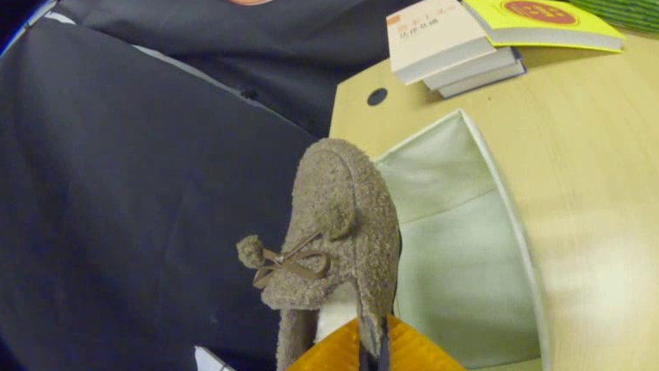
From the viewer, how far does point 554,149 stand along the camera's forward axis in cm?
29.8

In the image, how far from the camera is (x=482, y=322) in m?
0.270

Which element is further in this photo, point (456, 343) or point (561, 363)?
point (456, 343)

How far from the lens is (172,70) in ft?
2.380

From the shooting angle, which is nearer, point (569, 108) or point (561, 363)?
point (561, 363)

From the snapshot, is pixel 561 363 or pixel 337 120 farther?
pixel 337 120

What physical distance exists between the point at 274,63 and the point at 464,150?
75.3cm

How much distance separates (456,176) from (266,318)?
3.026 feet

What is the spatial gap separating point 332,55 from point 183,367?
4.252 ft

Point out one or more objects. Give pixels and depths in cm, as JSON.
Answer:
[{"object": "table", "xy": [611, 237], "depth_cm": 19.8}, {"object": "shoe", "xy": [337, 227], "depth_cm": 14.4}, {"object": "box", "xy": [465, 255], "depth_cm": 32.7}]

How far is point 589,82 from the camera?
275 millimetres

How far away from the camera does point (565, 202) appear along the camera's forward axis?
262 mm

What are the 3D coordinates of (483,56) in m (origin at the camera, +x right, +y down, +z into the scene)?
(0.230, -0.245, 0.355)

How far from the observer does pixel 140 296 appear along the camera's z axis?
679 millimetres

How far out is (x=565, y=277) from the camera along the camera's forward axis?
0.225m

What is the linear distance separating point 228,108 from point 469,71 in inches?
28.69

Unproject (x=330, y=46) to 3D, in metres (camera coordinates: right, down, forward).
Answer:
(-0.013, -0.464, 0.733)

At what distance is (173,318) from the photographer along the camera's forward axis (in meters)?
0.735
